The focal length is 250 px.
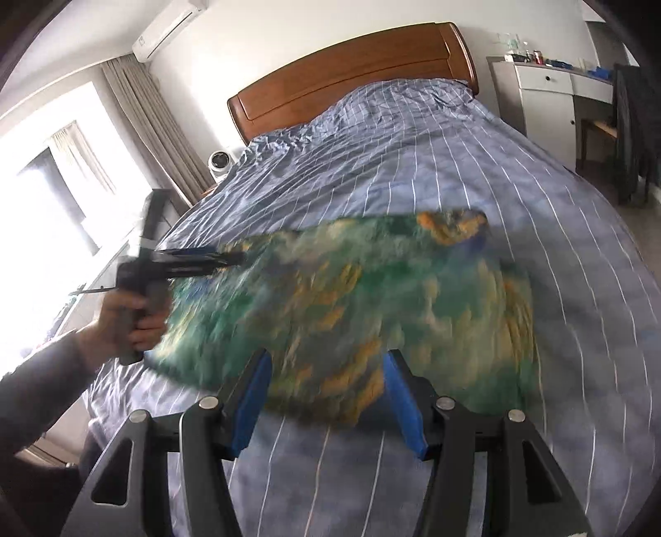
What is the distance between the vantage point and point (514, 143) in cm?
45.7

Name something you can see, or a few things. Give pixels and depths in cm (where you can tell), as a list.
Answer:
- bed [413,165]: 54.7 cm
- garment [351,306]

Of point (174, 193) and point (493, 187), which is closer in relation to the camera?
point (493, 187)

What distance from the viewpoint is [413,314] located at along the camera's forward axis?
196mm

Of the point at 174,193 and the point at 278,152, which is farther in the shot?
the point at 174,193

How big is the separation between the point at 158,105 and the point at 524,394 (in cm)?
299.3

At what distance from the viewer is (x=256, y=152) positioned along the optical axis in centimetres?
144.9

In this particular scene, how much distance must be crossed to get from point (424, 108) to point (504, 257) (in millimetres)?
1106

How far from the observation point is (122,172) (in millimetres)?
1725

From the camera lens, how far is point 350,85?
1294mm

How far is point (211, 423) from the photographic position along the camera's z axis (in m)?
0.07

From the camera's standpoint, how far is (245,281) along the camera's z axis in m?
0.32

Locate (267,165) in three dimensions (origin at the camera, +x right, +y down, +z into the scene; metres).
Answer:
(-0.312, -0.628, 1.210)

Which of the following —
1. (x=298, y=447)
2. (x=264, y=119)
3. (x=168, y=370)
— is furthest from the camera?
(x=264, y=119)

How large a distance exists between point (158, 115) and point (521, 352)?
2.90m

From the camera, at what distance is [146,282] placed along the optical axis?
214 mm

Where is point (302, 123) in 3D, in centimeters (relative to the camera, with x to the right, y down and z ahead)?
(-17.7, -117.1, 156.7)

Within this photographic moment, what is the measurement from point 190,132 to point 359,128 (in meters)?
1.95
